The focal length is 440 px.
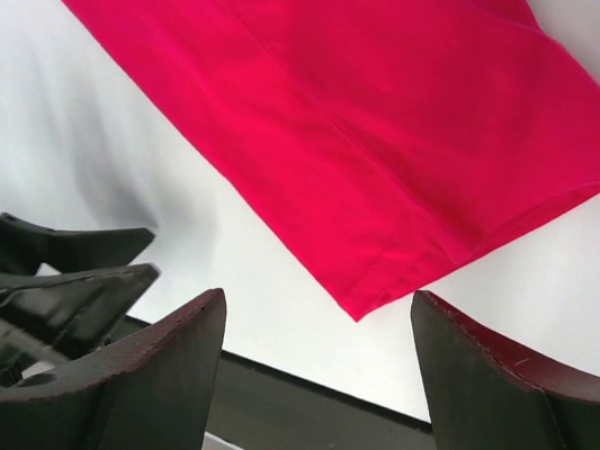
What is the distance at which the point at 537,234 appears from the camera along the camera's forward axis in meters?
0.245

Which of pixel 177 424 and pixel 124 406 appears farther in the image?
pixel 177 424

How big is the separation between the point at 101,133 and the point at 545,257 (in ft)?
1.191

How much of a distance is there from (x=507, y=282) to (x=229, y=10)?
242 millimetres

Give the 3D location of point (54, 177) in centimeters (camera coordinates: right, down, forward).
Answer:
(-24.9, -4.8, 45.8)

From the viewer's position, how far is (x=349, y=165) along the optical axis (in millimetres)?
283

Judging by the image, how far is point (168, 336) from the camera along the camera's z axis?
9.8 cm

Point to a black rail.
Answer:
[328, 421]

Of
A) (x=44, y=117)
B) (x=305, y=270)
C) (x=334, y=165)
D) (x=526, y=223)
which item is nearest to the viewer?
(x=526, y=223)

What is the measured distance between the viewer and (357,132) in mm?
271

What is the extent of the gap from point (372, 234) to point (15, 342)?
0.785 feet

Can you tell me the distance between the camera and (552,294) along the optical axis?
0.832 ft

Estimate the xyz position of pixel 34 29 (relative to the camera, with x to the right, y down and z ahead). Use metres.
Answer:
(-0.225, -0.165, 0.388)

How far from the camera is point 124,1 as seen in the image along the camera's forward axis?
0.318 m

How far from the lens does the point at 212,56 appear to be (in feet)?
0.983

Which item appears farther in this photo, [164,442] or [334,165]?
[334,165]

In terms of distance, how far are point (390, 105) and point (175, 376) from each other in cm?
20.3

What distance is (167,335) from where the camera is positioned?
3.89 inches
